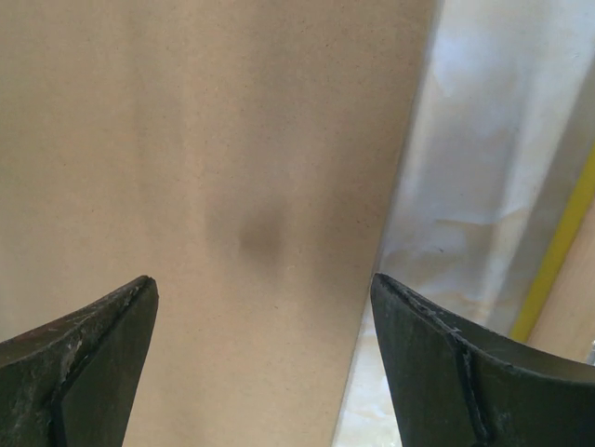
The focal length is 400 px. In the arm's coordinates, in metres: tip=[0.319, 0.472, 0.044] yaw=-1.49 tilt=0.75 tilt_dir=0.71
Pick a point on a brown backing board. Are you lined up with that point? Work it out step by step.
Brown backing board: pixel (165, 135)
Where the gripper would land if lowered vertically: (287, 264)
Gap right in the image ≈ -0.058 m
Gap up in the image ≈ 0.050 m
Image right, in the arm's axes = (cos(yaw), sin(yaw)) = (cos(-1.49), sin(-1.49)) = (0.081, -0.997)
Image up, in the arm's axes = (-sin(yaw), cos(yaw)) = (0.997, 0.081)
Move = gap right × image right + gap up × image up = -0.058 × (0.081, -0.997) + 0.050 × (0.997, 0.081) = (0.045, 0.062) m
New position = tip + move = (0.319, 0.472) + (0.045, 0.062) = (0.364, 0.534) m
Distance to move = √(0.045² + 0.062²) = 0.077 m
Lined up (within 0.02 m)? 0.077 ≥ 0.02, so no
